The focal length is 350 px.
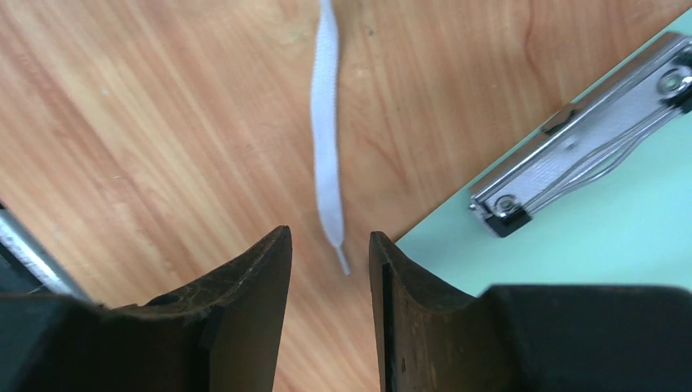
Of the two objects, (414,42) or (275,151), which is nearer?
(414,42)

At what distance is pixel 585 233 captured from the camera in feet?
0.524

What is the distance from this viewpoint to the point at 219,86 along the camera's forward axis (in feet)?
0.468

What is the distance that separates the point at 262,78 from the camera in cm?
14.0

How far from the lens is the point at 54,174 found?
164 mm

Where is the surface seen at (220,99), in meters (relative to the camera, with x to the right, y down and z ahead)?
(-0.050, -0.039, 0.145)

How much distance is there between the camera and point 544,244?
0.536 feet

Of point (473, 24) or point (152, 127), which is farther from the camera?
point (152, 127)

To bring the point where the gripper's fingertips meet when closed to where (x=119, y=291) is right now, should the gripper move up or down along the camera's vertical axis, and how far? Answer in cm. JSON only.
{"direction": "down", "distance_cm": 3.6}

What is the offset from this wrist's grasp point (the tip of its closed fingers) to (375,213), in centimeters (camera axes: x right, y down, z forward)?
(2.1, -0.9, 1.4)

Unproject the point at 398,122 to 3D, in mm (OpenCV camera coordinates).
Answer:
(23, -29, 145)

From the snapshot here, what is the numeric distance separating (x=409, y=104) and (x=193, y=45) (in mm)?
88

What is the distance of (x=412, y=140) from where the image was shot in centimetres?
14.8

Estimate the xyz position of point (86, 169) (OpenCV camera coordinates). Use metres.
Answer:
(-0.119, -0.011, 0.162)

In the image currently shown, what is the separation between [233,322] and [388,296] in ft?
0.122

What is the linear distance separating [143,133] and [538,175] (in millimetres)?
170

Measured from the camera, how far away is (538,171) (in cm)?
14.4

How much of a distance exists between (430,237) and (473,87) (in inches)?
2.71

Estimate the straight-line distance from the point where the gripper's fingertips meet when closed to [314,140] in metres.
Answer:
0.041

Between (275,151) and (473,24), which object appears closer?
(473,24)

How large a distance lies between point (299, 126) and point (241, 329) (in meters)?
0.091

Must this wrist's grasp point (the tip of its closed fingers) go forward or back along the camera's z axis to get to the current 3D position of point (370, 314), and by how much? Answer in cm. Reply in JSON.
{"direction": "forward", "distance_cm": 4.1}

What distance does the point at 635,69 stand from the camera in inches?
5.03

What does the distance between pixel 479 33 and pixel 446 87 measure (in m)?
0.022

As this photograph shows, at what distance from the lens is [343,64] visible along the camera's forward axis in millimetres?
136
